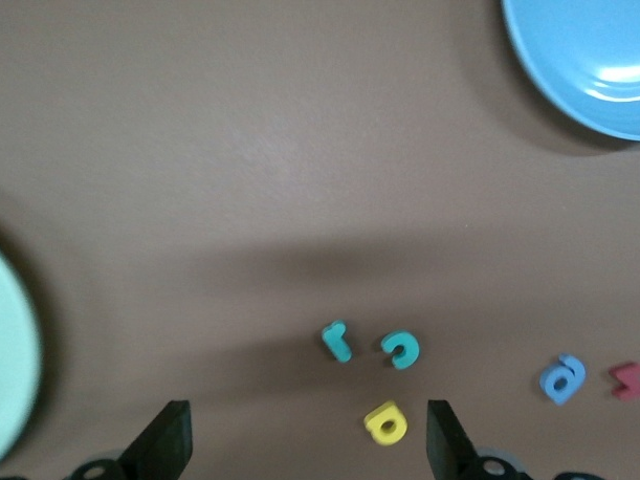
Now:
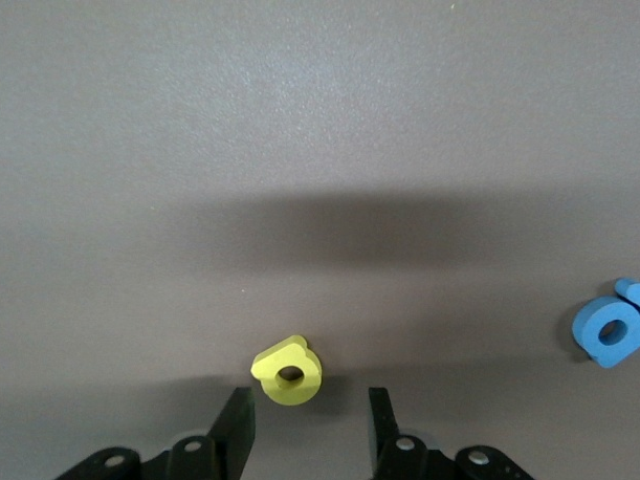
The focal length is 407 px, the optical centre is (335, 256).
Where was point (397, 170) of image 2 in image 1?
[442, 305]
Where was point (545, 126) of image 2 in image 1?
[516, 278]
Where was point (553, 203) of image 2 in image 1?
[523, 317]
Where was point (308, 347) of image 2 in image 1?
[395, 406]
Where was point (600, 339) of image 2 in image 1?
[555, 388]
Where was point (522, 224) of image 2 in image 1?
[508, 329]
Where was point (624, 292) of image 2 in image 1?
[564, 361]
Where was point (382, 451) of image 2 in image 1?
on the gripper
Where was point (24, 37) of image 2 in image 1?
[243, 246]
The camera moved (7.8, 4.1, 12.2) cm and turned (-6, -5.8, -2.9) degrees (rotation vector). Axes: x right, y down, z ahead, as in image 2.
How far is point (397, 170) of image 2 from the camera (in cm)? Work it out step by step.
Match in image 1: (442, 305)
Lens distortion: small
With the camera's turn undone = (442, 305) rotated by (6, 5.8, 2.9) degrees = (485, 270)
Disparity in y = 270 - 170 = 100 px
Pixels from centre = 270 - 256 = 14 px
Depth = (focal length * move down - pixels from centre * move ahead) / disparity = (407 * 4.1 - 14 * 12.2) / 100 = (1668.7 - 170.8) / 100 = 1497.9 / 100 = 15.0 cm
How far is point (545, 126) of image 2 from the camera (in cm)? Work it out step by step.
Match in image 1: (516, 278)
Lens distortion: small
With the camera's turn undone = (516, 278) rotated by (6, 5.8, 2.9) degrees = (567, 246)
Disparity in y = 246 - 126 = 120 px
Pixels from centre = 246 - 256 = -10 px
Depth = (focal length * move down - pixels from centre * move ahead) / disparity = (407 * 4.1 - (-10) * 12.2) / 120 = (1668.7 - (-122)) / 120 = 1790.7 / 120 = 14.9 cm
